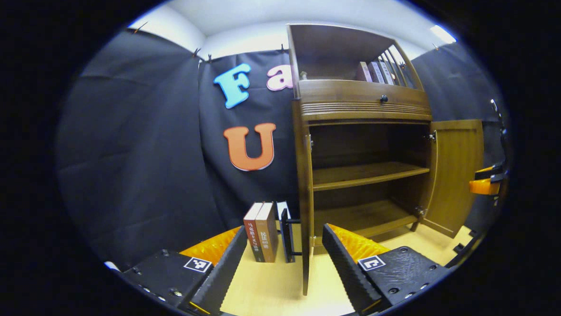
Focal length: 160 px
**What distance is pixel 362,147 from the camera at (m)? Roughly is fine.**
0.74

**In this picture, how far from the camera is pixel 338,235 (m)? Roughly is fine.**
0.11

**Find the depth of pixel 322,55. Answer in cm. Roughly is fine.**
66

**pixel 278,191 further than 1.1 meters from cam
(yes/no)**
no

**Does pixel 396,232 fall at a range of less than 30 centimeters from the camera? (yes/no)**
no

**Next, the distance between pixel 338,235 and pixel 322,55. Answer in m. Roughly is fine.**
0.94

